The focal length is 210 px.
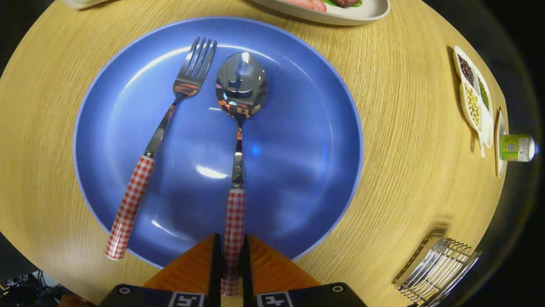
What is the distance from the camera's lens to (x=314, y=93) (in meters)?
0.147

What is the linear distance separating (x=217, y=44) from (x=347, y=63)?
11.4cm

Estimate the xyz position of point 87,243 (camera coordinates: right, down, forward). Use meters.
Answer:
(-0.182, 0.110, 0.134)

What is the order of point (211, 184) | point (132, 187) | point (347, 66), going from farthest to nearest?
point (347, 66) > point (211, 184) > point (132, 187)

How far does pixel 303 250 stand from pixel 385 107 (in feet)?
0.511

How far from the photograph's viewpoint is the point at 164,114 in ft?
0.439

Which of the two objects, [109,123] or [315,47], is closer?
[109,123]

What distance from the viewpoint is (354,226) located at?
0.561 feet

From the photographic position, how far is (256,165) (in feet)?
0.485

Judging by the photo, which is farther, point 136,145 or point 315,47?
point 315,47

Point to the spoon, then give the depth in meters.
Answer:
(239, 132), 0.142 meters

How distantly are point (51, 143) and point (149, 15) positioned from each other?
6.97 inches

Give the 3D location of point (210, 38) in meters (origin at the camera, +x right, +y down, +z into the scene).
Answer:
(-0.042, -0.098, 0.130)

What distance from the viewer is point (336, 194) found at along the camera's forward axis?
14.0 centimetres

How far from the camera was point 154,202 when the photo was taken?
13.6 cm

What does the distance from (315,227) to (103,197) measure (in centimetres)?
15.9

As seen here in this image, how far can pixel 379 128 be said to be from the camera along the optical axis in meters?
0.173

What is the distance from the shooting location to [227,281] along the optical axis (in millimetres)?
108

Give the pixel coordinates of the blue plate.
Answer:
[304,171]

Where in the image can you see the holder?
(435,271)
